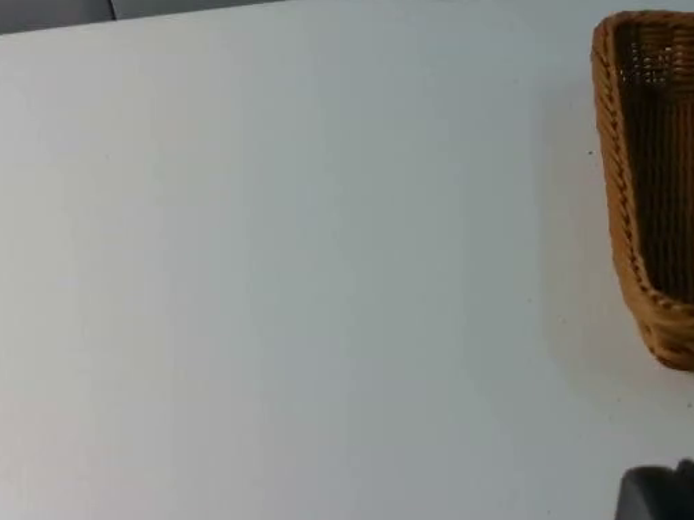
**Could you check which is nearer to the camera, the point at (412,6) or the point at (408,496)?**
point at (408,496)

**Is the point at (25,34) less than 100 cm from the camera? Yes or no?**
yes

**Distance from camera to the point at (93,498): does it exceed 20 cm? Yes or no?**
yes

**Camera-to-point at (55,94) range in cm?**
67.7

